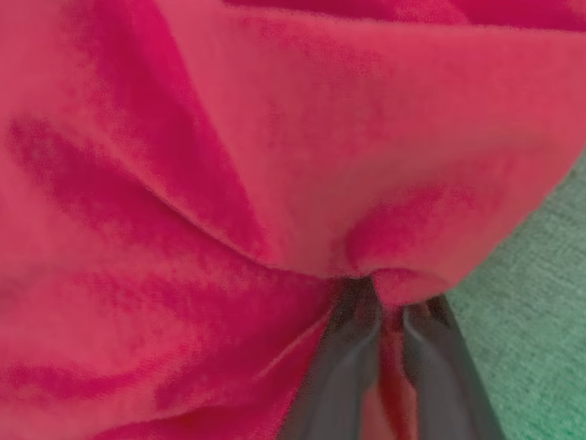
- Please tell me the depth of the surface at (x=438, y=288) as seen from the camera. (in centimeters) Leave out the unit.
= 7.7
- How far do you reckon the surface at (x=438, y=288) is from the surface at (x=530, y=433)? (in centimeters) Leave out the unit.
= 3.9
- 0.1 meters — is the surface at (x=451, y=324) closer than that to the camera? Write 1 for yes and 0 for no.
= 1
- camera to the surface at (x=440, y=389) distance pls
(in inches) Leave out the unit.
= 2.4
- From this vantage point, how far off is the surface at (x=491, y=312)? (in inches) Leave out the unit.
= 3.2
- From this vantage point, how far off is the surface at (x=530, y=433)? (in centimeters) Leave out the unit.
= 8.2
